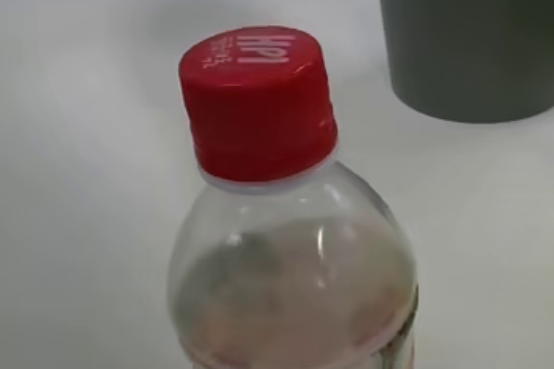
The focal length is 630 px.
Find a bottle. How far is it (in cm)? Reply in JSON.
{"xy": [303, 331], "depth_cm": 14.5}
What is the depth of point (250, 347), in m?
0.147
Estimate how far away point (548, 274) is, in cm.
37.6
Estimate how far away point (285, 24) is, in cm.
69.5
